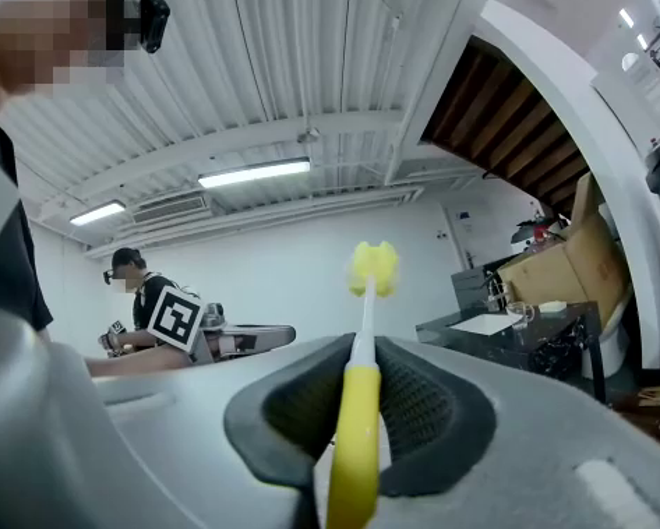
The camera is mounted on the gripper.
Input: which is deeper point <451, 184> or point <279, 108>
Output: Point <451, 184>
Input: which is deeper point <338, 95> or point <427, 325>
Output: Point <338, 95>
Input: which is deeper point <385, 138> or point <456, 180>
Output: Point <456, 180>
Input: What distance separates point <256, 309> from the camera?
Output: 3.07 m
